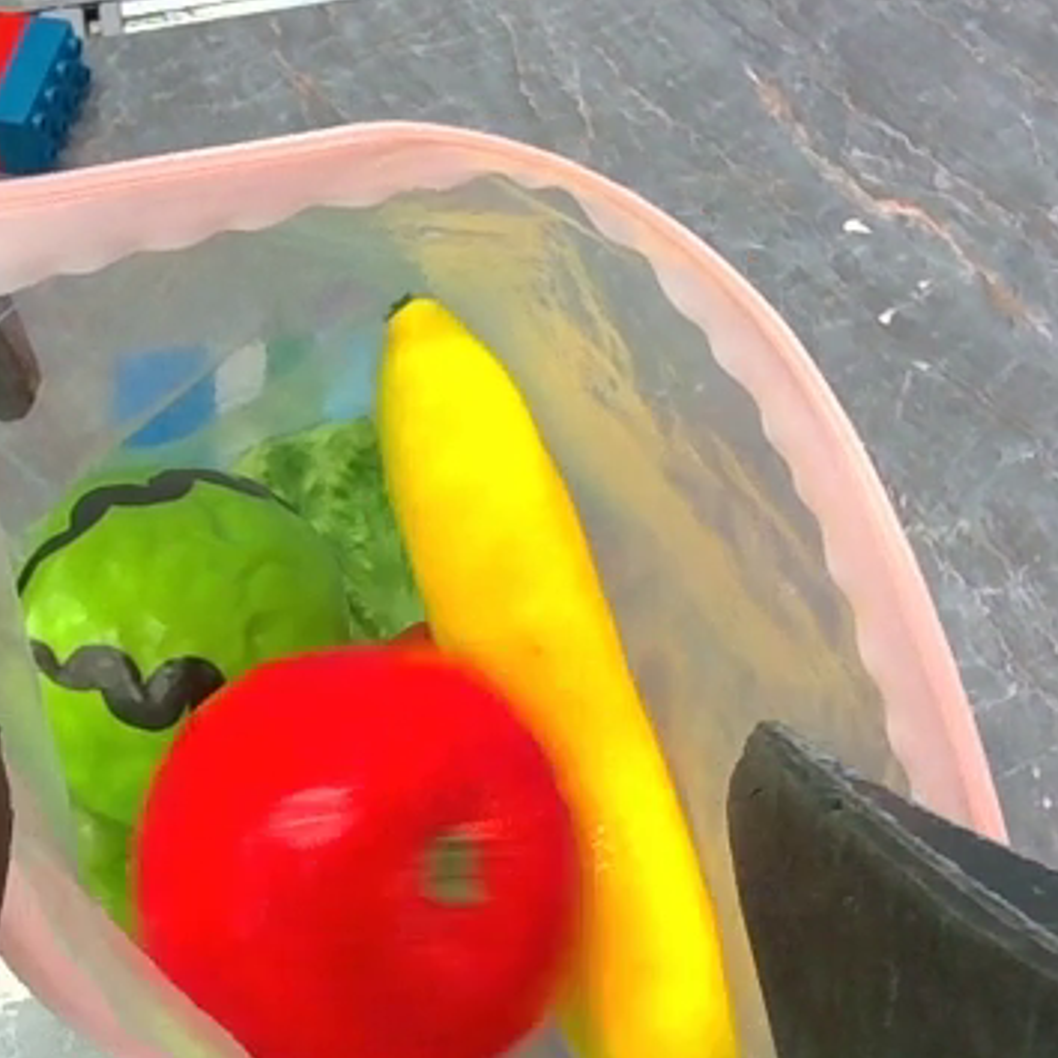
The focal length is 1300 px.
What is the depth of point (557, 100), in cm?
57.4
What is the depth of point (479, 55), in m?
0.587
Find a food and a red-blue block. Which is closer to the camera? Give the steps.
Food: at (357, 853), depth ~ 17.9 cm
Red-blue block: at (13, 97), depth ~ 54.1 cm
Comparison: 17.9 < 54.1
Answer: food
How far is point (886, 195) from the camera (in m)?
0.544
